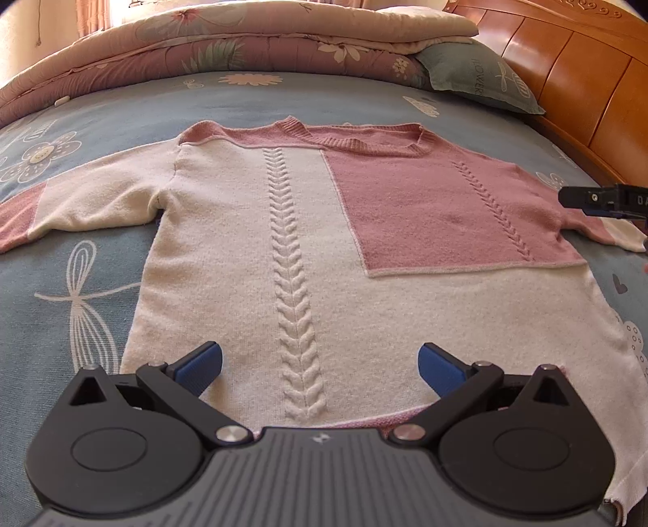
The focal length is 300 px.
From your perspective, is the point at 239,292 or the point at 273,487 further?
the point at 239,292

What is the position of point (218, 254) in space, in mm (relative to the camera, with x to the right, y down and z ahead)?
(-71, -13, 203)

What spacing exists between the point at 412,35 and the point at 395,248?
86.8 centimetres

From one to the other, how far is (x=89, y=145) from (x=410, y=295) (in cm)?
47.2

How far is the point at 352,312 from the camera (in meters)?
0.184

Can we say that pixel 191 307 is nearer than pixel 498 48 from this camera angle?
Yes

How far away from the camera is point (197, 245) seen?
0.205 m

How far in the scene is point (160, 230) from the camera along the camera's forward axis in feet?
0.641

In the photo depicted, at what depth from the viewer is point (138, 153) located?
288 mm

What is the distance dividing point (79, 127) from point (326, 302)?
559 millimetres

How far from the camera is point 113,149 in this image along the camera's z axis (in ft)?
1.009

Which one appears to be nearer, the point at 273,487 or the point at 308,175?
the point at 273,487

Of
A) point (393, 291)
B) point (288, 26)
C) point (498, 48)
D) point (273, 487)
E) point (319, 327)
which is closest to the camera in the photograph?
point (273, 487)

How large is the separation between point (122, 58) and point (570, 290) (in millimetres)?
1079

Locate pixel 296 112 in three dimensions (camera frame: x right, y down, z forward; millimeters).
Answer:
(-38, -257, 431)

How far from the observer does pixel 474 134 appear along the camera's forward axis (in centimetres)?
50.7

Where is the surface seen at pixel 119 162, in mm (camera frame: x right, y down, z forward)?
(-231, -127, 273)

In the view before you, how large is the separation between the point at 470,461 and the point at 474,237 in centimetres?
24.8

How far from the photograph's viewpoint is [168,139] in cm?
32.5

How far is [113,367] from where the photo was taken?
13.9 centimetres

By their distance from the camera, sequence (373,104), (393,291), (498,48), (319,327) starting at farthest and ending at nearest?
(498,48) > (373,104) > (393,291) > (319,327)

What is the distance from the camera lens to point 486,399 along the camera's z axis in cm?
7.6

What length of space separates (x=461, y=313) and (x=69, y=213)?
0.340 metres
